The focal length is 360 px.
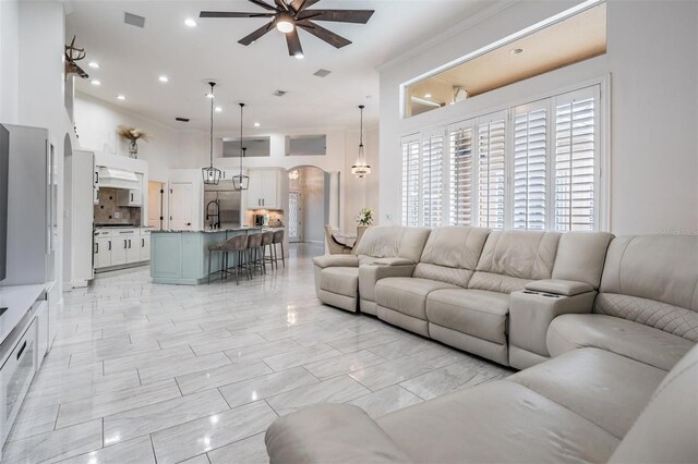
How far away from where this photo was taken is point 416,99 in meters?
5.64

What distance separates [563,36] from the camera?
12.7 feet

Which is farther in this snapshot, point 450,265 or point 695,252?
point 450,265

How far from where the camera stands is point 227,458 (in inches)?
67.7

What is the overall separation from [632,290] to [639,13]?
2.39m

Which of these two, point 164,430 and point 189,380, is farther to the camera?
point 189,380

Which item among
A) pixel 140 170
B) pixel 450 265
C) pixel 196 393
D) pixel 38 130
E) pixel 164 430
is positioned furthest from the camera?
pixel 140 170

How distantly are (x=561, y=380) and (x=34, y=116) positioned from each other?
18.6 feet

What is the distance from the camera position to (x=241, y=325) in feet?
12.7

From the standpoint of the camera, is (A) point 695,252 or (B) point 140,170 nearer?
(A) point 695,252

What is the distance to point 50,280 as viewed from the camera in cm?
323

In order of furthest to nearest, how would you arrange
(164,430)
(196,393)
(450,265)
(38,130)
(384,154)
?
(384,154), (450,265), (38,130), (196,393), (164,430)

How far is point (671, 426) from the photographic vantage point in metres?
0.51

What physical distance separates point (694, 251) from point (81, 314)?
19.0 feet

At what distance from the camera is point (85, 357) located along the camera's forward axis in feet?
9.61

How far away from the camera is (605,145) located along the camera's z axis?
3271 mm

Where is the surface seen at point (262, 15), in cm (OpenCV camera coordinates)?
(-91, -227, 373)

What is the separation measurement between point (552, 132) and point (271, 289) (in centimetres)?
447

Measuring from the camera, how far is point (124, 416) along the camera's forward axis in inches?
81.4

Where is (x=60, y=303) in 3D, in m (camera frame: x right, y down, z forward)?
(-3.66, 0.91, 4.52)

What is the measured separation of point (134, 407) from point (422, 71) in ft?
17.1

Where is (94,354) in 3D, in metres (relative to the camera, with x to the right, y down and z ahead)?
(-2.14, 1.03, 3.00)

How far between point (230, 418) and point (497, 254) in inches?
109
